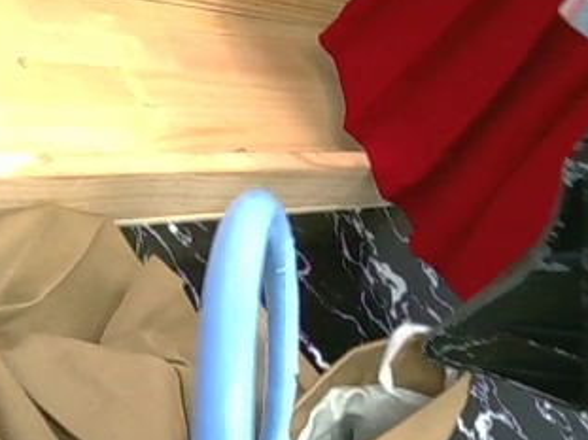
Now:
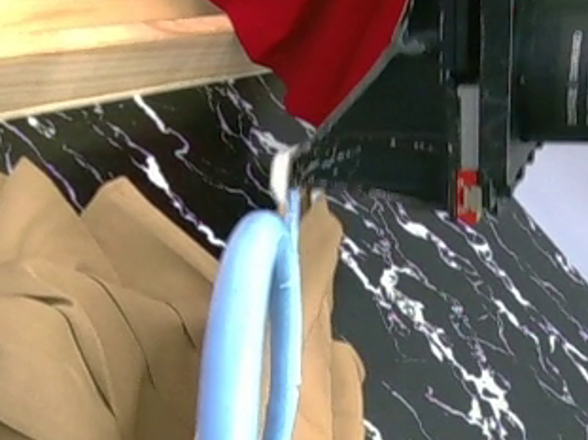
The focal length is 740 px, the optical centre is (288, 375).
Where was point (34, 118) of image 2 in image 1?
[175, 225]
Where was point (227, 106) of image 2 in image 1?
[351, 234]
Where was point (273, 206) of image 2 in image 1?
[382, 337]
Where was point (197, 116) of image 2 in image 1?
[322, 240]
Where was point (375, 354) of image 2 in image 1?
out of view
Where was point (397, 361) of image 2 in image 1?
out of view
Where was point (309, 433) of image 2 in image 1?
out of view
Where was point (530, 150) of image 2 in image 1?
out of view
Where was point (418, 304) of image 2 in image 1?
out of view
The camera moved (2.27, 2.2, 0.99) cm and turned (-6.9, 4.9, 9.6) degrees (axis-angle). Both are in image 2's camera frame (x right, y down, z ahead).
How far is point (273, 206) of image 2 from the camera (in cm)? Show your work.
Same point in image 1: (382, 337)
Lens distortion: small
Corrected for the turn = (382, 337) rotated by (6.9, -4.9, -9.6) degrees = (304, 238)
Parallax in y = 238 - 206 = 32 px
Pixels from centre = 238 - 375 = -137 px
Depth = (focal length × move down - pixels from centre × move ahead) / parallax = (740 × 2.2 - (-137) × 0.99) / 32 = (1628 - (-135.63)) / 32 = 1763.63 / 32 = 55.1 cm
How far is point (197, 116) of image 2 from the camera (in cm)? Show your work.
Same point in image 1: (322, 240)
Lens distortion: small
Corrected for the turn = (322, 240) rotated by (6.9, -4.9, -9.6) degrees = (228, 147)
Parallax in x = 228 - 197 = 31 px
Pixels from centre = 228 - 288 = -60 px
Depth = (focal length × move right - pixels from centre × move ahead) / parallax = (740 × 2.27 - (-60) × 0.99) / 31 = (1679.8 - (-59.4)) / 31 = 1739.2 / 31 = 56.1 cm
